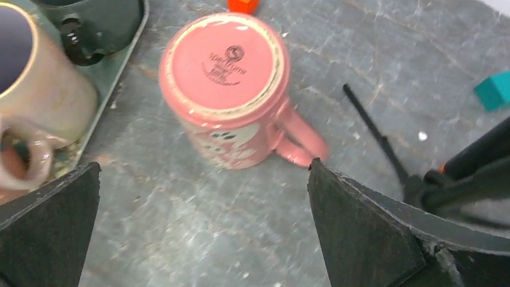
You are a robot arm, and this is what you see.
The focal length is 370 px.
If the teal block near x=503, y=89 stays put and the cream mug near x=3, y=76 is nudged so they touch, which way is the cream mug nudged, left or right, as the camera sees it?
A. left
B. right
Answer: B
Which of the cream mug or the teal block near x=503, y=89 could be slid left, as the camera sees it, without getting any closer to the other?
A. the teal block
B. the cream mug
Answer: B
